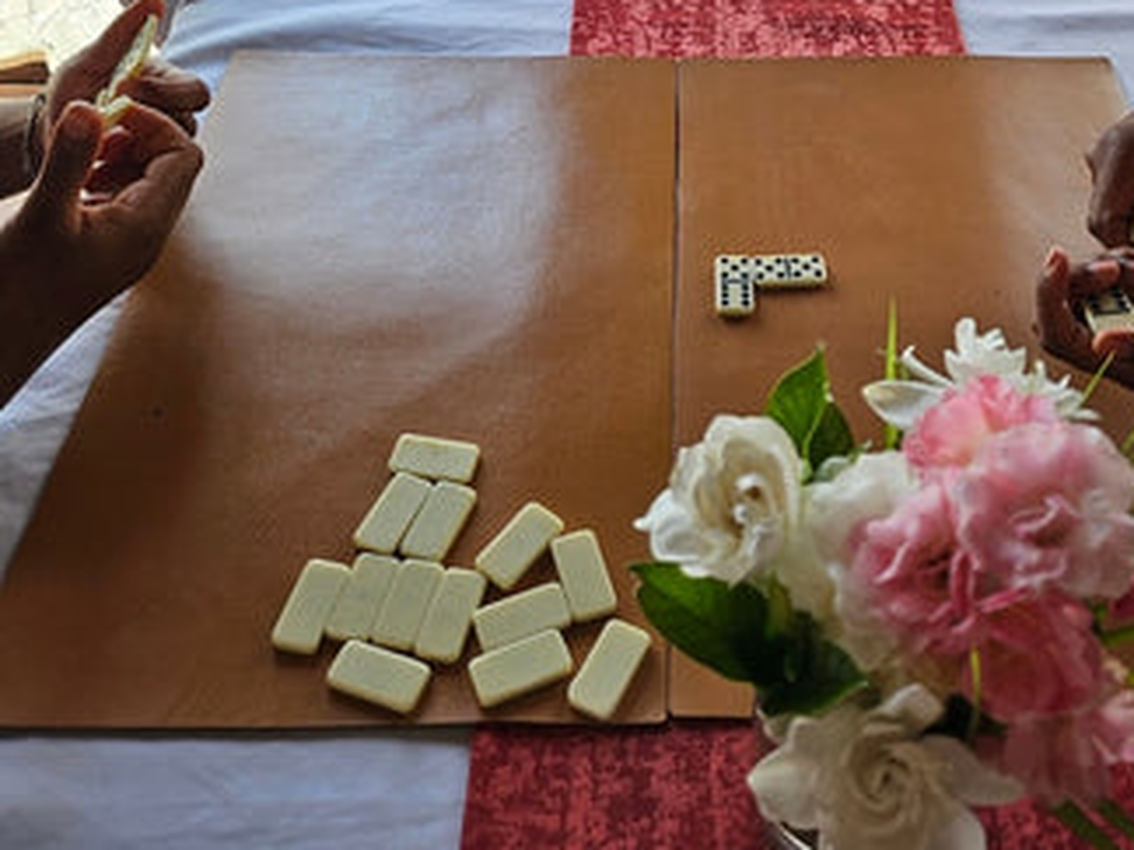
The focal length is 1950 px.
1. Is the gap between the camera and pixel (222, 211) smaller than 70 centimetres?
no
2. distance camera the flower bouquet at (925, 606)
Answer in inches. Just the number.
26.9
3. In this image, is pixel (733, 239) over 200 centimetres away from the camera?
no
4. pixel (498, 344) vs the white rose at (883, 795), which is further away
pixel (498, 344)
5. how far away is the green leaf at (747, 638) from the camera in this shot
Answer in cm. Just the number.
76.4
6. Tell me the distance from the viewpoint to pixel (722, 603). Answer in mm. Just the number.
765
